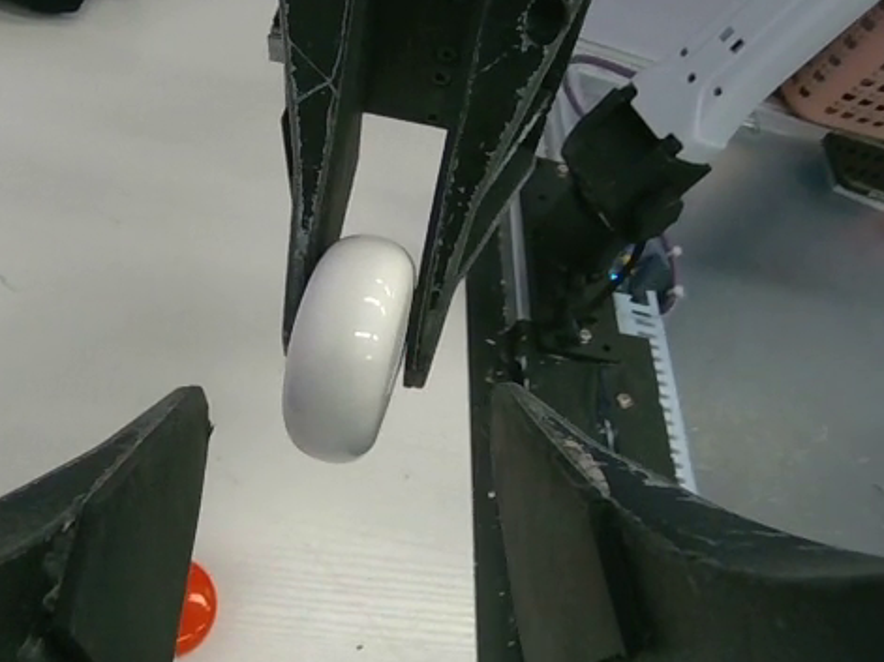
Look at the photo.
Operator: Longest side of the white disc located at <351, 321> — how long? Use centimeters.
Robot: 4.5 cm end to end.
